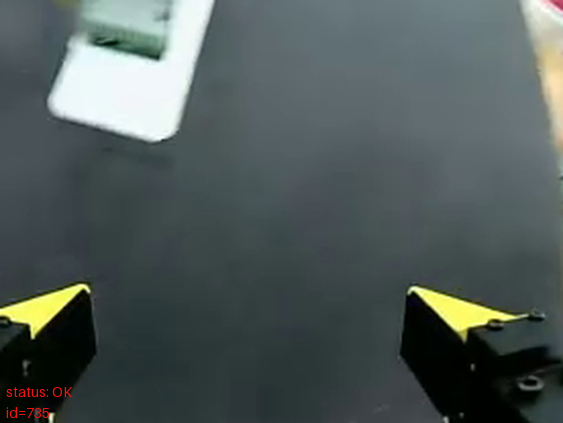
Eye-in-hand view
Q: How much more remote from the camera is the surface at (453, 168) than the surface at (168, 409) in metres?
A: 0.099
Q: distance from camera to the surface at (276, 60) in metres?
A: 0.296
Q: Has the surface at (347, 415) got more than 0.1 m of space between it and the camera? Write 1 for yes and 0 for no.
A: 1
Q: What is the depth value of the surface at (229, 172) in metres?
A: 0.264
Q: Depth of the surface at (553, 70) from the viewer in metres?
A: 1.622
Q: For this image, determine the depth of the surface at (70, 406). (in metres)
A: 0.202
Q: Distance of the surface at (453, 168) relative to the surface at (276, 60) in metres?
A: 0.160
